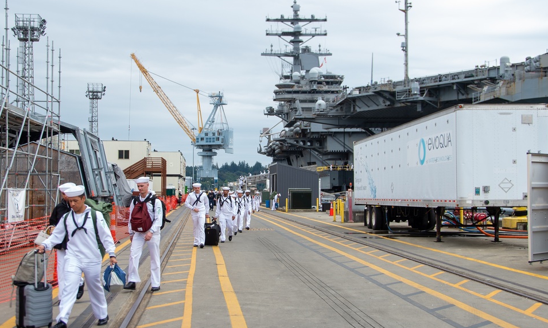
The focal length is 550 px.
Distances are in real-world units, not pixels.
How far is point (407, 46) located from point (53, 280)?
146 feet

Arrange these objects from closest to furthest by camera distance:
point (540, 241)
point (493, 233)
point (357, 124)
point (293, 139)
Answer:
point (540, 241) → point (493, 233) → point (357, 124) → point (293, 139)

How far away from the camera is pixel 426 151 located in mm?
17668

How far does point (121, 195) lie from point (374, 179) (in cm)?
1336

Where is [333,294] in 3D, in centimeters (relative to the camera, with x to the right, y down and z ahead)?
(96, 213, 891)

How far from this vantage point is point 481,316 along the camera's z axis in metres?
7.33

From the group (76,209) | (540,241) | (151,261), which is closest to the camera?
(76,209)

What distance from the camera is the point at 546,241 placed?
1171cm

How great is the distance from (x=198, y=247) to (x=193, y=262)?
3235mm

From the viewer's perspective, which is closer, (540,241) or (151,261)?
(151,261)

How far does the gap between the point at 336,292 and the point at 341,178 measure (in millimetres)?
59495

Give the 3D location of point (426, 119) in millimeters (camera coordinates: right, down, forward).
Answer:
(4918, -1438, 17703)

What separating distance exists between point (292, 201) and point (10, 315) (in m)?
41.1

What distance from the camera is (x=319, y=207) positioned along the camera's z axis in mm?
49760

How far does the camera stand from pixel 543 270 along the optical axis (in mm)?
11343

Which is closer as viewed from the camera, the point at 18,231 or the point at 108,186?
the point at 18,231

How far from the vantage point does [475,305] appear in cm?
805

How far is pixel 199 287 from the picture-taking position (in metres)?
9.41

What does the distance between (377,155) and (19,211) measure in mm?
13975

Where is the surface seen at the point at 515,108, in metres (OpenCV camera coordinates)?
(6.82, -1.56, 15.46)

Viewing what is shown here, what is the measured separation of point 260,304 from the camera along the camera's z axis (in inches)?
318

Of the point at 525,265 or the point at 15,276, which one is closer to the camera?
the point at 15,276

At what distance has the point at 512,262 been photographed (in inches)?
501
